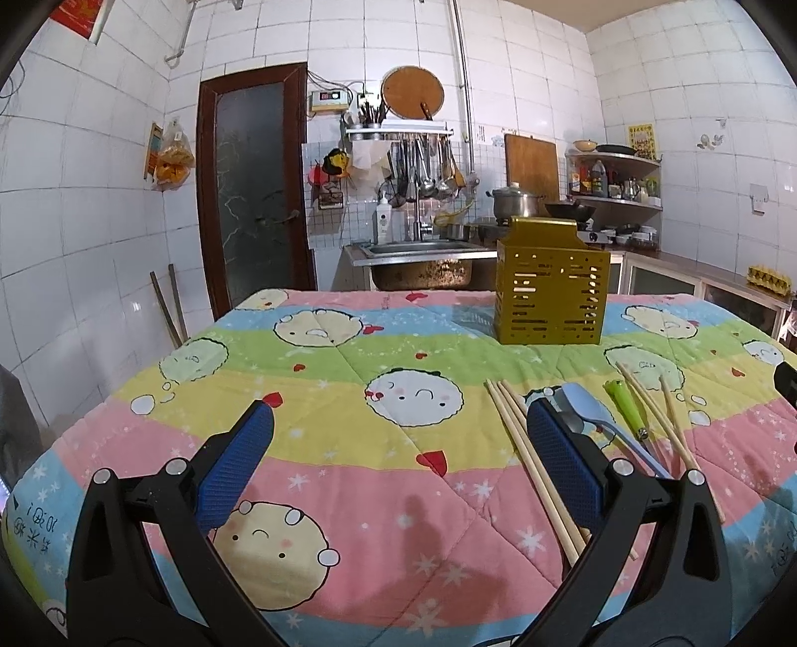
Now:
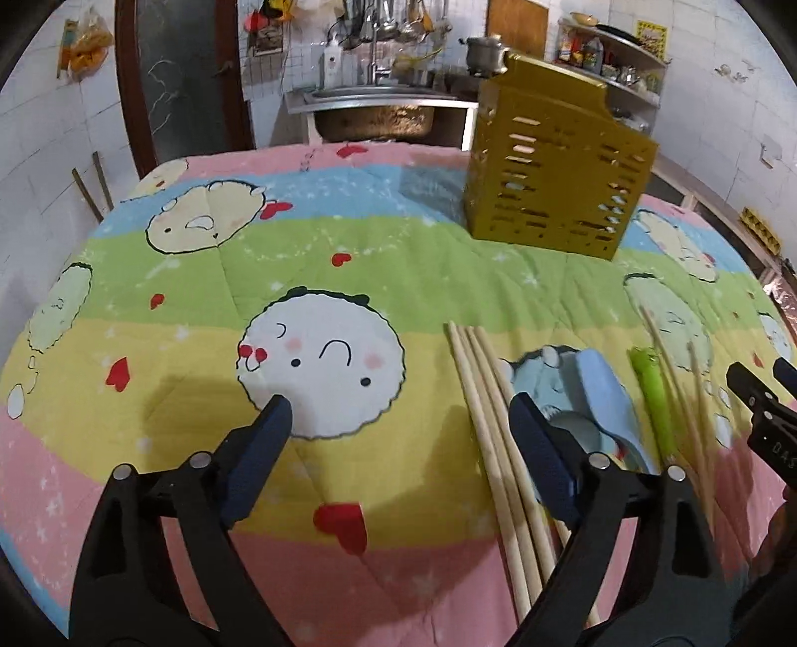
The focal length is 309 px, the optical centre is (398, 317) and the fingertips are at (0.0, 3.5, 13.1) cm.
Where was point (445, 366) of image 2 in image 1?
[486, 398]
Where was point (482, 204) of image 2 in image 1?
[504, 322]
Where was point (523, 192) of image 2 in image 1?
[527, 308]
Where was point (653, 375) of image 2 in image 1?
[621, 392]
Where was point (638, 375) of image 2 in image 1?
[611, 394]
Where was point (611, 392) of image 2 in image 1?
[589, 402]
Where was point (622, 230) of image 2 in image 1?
[601, 320]
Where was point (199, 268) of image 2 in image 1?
[327, 355]
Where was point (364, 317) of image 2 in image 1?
[439, 380]
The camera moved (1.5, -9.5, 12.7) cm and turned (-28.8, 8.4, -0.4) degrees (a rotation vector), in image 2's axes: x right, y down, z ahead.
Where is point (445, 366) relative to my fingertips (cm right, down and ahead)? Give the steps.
In image 1: (486, 398)
Lens distortion: small
Corrected for the turn = (486, 398) rotated by (28.8, -8.4, 0.4) degrees = (438, 239)
Parallax in y = 239 - 366 = -127 px
Pixels from centre = 239 - 317 = -78 px
Depth = (focal length × move down - pixels from centre × move ahead) / parallax = (309 × (-9.5) - (-78) × 12.7) / (-127) = (-2935.5 - (-990.6)) / (-127) = -1944.9 / (-127) = 15.3 cm
Right of the camera = (x - centre x) × depth / focal length = (445 - 398) × 15.3 / 309 = 2.3 cm
Down from the camera = (y - centre y) × depth / focal length = (366 - 317) × 15.3 / 309 = 2.4 cm
From the fingertips = (right, down, depth) - fingertips = (2.3, 2.4, 15.3) - (0.0, 3.5, 13.1) = (2.3, -1.1, 2.2) cm
Would closing now pinch that exact spot? no
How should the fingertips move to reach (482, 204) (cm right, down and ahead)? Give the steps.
In image 1: (504, 322)
Lens distortion: too large to triangulate
Depth by eye ≈ 22.7 cm
Right of the camera ≈ 6.7 cm
Down from the camera ≈ -8.9 cm
From the fingertips = (right, down, depth) - fingertips = (6.7, -8.9, 22.7) - (0.0, 3.5, 13.1) = (6.7, -12.4, 9.6) cm
Would closing now pinch that exact spot? no
